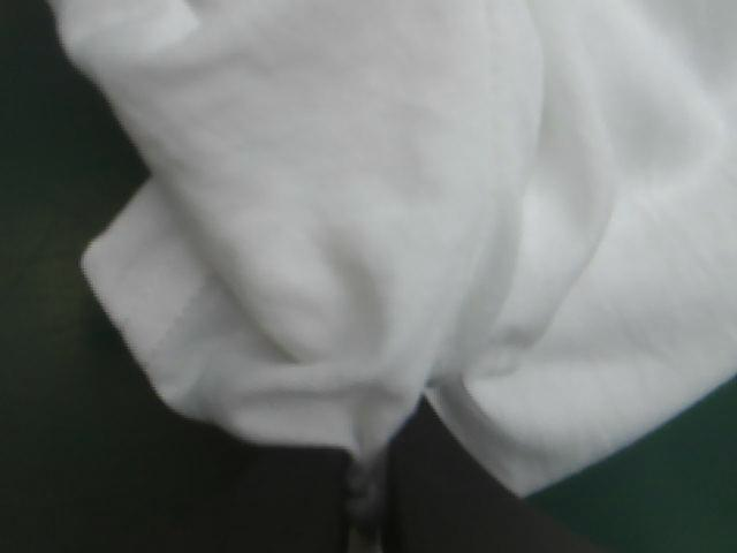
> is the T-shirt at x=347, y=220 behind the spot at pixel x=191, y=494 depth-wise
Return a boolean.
False
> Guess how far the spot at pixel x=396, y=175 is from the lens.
The camera is separated from the spot at pixel x=396, y=175 by 0.091 m.
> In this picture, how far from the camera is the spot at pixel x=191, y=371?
Seen from the camera, the spot at pixel x=191, y=371 lies at a depth of 0.093 m.
